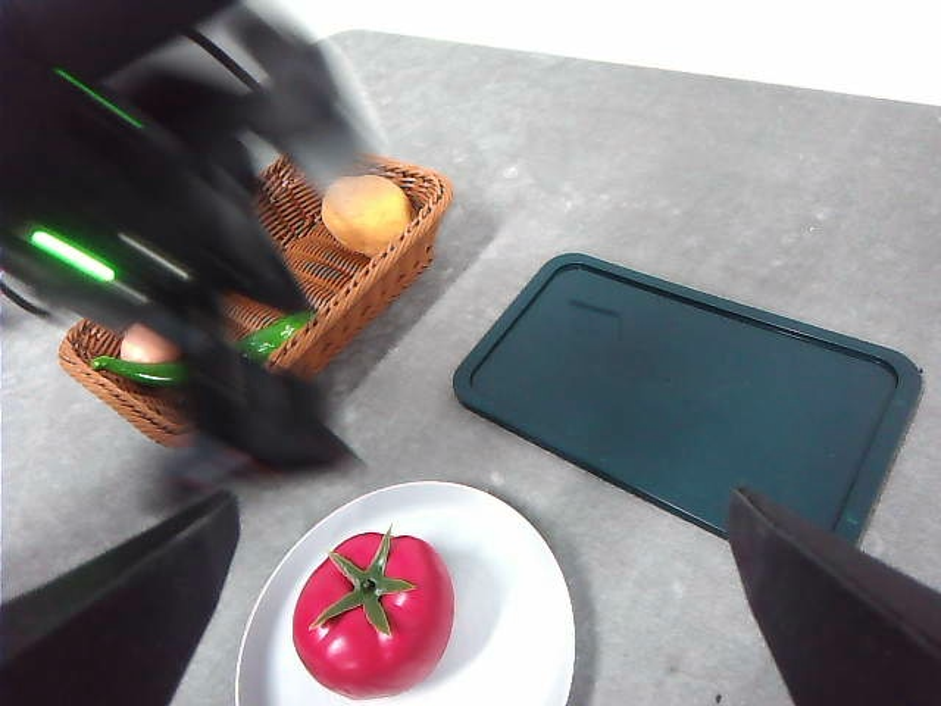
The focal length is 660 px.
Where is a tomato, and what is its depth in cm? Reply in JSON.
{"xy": [374, 614], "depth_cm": 31.7}
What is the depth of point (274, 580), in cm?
39.4
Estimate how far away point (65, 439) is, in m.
0.53
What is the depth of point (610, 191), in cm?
57.9
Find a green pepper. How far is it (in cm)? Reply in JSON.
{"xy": [259, 344], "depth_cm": 48.8}
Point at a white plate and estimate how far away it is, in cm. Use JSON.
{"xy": [510, 647], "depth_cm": 35.4}
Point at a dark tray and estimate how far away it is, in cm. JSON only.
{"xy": [687, 396], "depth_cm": 42.9}
